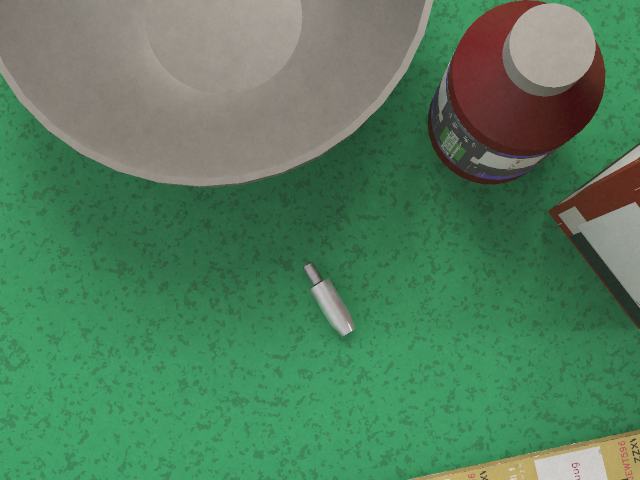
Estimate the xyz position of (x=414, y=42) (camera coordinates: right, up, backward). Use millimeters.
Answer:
(37, 78, -383)

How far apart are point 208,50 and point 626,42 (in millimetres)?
201

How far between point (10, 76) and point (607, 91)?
0.273m

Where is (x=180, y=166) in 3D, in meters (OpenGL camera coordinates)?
(-0.060, 0.032, -0.419)

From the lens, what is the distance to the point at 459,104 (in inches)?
14.72

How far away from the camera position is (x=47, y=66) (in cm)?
42.2

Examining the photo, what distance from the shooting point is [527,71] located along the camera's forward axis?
13.22 inches

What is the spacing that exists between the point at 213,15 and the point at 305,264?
128mm

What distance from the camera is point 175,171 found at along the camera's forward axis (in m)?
0.412

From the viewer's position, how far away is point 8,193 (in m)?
0.460

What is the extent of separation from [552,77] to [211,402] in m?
0.219

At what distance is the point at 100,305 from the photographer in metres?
0.455

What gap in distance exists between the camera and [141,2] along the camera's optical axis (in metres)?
0.464

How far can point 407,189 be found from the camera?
460 millimetres

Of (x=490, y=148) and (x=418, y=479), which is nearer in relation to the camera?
(x=490, y=148)

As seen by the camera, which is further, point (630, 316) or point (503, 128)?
point (630, 316)

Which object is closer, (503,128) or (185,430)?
(503,128)
